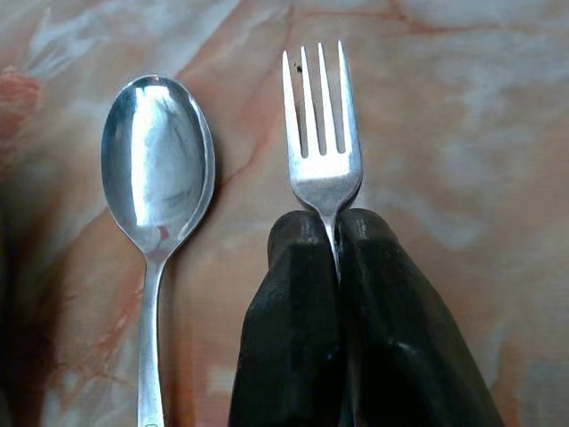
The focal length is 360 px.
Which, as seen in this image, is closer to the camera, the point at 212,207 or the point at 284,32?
the point at 212,207

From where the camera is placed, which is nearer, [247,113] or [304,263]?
[304,263]

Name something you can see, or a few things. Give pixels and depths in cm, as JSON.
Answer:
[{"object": "silver metal fork", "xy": [325, 171], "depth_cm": 12.1}]

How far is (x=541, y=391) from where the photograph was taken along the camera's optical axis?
0.089 meters

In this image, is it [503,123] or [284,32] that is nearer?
[503,123]

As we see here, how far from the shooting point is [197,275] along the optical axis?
0.118 m

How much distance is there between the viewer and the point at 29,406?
0.114 metres

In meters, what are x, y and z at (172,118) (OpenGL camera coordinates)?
(-0.038, 0.032, -0.121)

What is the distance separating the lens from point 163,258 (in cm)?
11.4

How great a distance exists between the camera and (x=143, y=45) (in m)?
0.162

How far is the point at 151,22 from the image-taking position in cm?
16.6

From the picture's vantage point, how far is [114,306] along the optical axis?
0.393ft

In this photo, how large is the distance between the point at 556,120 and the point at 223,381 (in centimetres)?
13.1

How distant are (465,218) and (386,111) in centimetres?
4.5

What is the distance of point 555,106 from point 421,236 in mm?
61

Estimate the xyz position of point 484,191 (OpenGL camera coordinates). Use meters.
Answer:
(0.062, 0.006, -0.108)

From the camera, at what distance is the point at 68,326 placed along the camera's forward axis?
12.1cm

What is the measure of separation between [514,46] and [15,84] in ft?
0.713
